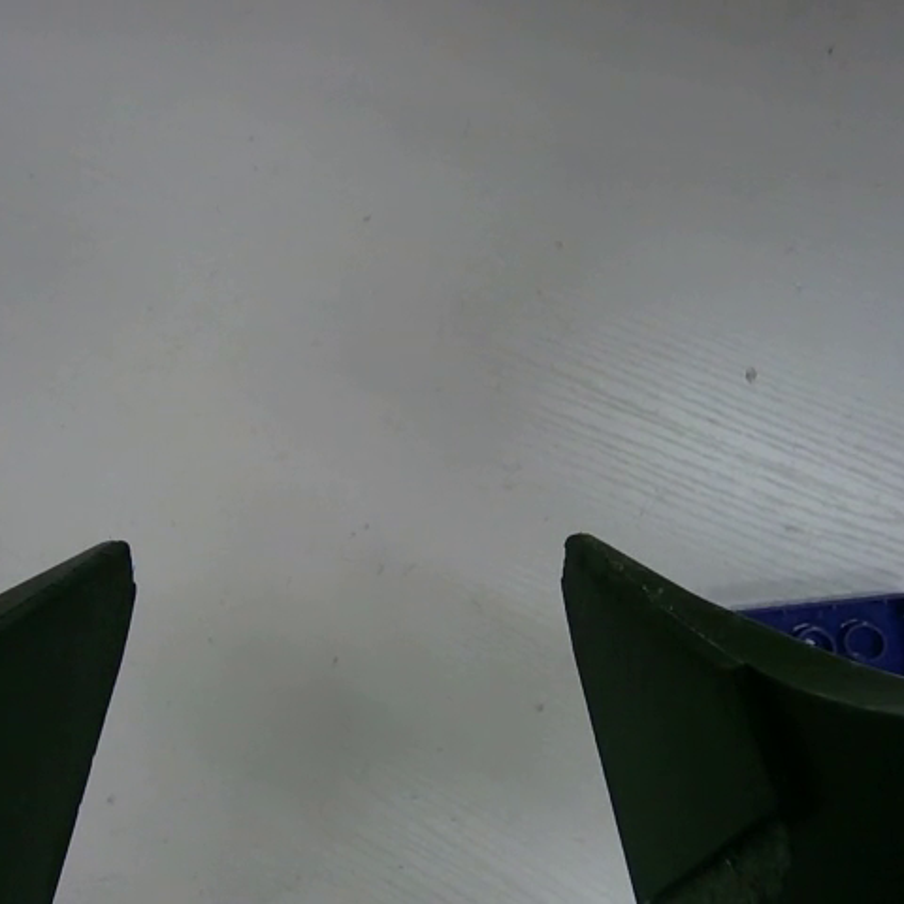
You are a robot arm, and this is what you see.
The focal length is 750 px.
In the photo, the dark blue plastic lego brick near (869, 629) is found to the right of the gripper.
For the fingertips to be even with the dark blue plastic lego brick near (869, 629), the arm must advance 1.4 inches.
